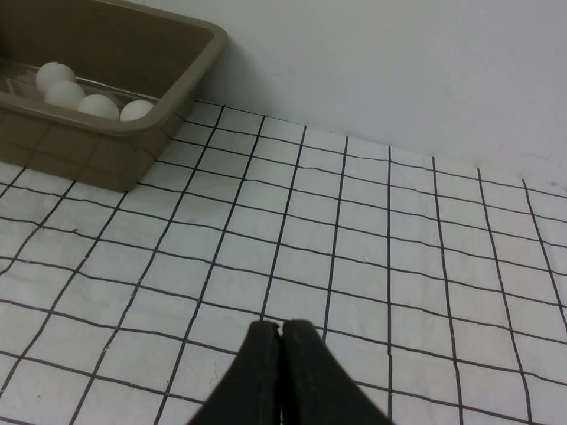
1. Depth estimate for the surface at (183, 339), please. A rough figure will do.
370 mm
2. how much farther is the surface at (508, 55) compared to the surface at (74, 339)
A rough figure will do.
160 mm
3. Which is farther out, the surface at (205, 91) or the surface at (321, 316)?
The surface at (205, 91)
